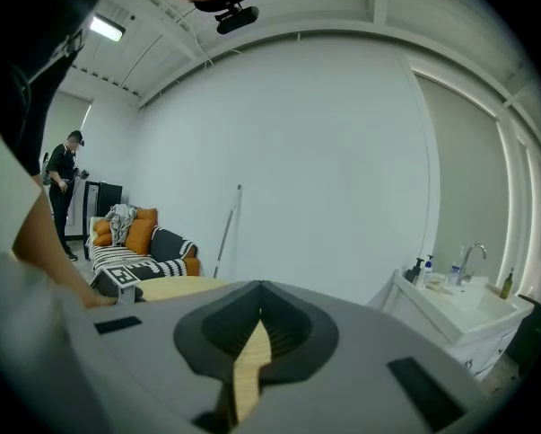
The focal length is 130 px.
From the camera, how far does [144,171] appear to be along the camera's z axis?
1320mm

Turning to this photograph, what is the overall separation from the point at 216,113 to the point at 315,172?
0.947 metres

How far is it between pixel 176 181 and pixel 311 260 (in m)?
1.266

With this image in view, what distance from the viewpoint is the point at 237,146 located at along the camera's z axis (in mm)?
846

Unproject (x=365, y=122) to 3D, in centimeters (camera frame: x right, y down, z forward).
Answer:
(53.8, -52.8, 58.6)

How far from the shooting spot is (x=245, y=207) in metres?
0.825

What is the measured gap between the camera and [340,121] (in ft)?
2.079

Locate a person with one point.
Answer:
[63,182]

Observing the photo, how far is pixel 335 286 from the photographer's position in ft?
2.154

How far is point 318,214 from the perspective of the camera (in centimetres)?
68.8

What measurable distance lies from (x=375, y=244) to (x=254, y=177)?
77.1 centimetres

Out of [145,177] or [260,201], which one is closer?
[260,201]

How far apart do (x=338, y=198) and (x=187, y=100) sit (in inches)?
69.78

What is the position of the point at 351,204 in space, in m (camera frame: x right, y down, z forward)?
(0.410, -0.063, 0.633)

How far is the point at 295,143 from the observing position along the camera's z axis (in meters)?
0.722

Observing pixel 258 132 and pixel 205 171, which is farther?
pixel 205 171

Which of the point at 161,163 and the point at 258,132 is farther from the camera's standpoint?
the point at 161,163

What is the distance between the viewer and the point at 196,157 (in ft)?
3.202
